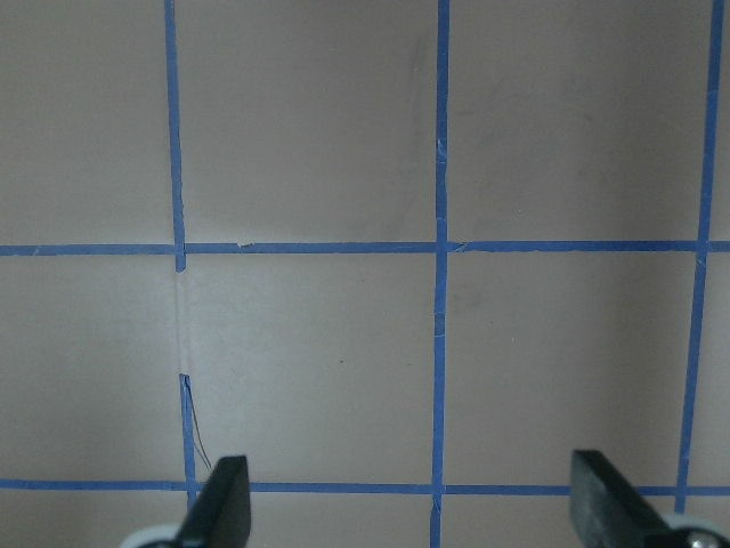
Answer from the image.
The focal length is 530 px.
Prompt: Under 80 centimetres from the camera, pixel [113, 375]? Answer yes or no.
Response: Yes.

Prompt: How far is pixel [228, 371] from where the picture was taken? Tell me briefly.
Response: Approximately 51.7 centimetres.

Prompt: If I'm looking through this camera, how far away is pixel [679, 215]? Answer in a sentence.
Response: I'd say 48.3 centimetres.

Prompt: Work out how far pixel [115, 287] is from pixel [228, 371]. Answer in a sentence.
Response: My estimate is 13.5 centimetres.

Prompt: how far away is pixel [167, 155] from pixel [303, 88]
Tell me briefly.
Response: Best guess: 14.1 centimetres.

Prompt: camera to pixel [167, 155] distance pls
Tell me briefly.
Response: Looks like 49.1 centimetres.

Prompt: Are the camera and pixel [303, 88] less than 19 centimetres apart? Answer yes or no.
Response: No.

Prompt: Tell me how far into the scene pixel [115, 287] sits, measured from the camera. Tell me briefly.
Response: 50.9 centimetres or so.

